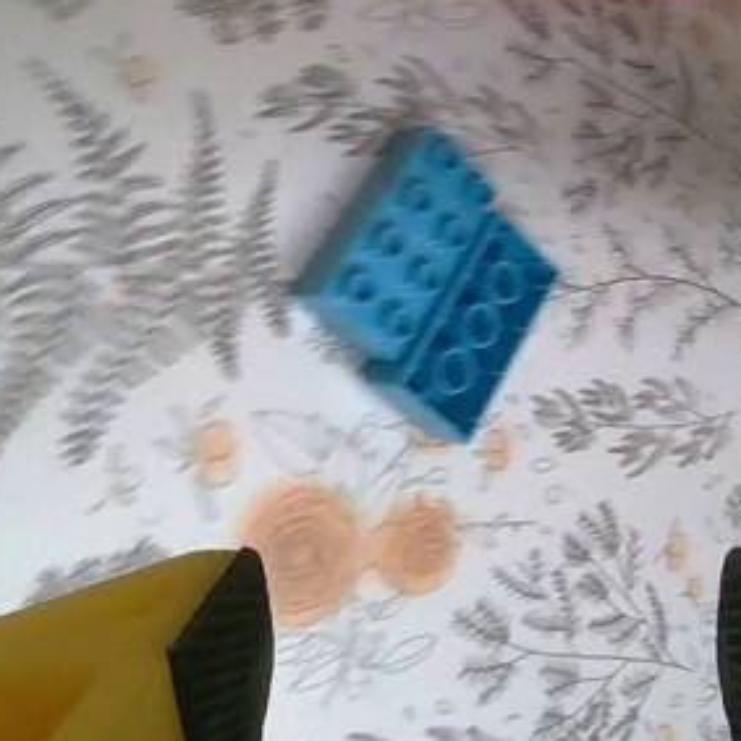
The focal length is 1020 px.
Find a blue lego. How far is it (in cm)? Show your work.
Pixel: (428, 281)
Edge pixels: (337, 337), (463, 156)
Size in the image = sqrt((463 - 337)^2 + (337 - 156)^2) = 221 px
Real size ≈ 6.4 cm
Depth = focal length * real size / size in the image = 1020 * 6.4 / 221 = 29.5 cm
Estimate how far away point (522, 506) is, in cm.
33.8
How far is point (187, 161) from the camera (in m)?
0.271
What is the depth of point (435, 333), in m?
0.300
